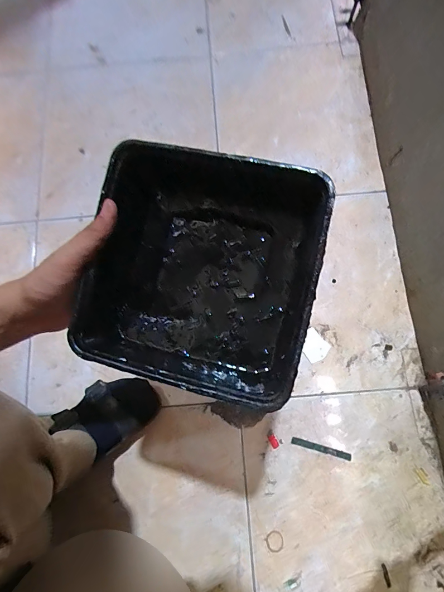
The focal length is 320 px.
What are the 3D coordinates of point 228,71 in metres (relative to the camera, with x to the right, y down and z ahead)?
(0.016, -0.562, 0.803)

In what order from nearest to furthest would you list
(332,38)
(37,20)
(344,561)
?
(344,561) → (37,20) → (332,38)

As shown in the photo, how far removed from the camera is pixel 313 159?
27.90 inches

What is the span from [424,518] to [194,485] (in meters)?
0.397

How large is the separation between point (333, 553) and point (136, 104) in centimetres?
97.4

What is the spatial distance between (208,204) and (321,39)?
0.787 metres

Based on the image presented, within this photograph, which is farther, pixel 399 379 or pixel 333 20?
pixel 333 20

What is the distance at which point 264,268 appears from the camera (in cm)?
32.8

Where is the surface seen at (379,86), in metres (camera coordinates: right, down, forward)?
(0.358, -0.478, 0.733)

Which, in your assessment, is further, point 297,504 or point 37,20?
point 37,20

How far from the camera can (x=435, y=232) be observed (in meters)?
0.546

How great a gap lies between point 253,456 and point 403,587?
0.313 m

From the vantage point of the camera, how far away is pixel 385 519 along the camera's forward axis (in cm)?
55.0

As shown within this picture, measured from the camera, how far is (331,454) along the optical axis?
57.5 cm

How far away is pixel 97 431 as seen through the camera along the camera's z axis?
542 millimetres

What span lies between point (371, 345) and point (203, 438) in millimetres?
362

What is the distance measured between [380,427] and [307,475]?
15.8 cm

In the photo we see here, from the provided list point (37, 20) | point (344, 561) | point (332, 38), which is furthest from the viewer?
point (332, 38)

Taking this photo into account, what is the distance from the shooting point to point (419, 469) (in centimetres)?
56.5

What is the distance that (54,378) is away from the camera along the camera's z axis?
623 mm

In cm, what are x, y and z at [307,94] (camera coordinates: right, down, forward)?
(20.6, -48.4, 77.1)

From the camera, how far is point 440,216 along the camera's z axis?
52.7 cm

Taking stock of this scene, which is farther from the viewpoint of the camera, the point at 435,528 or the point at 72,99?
the point at 72,99
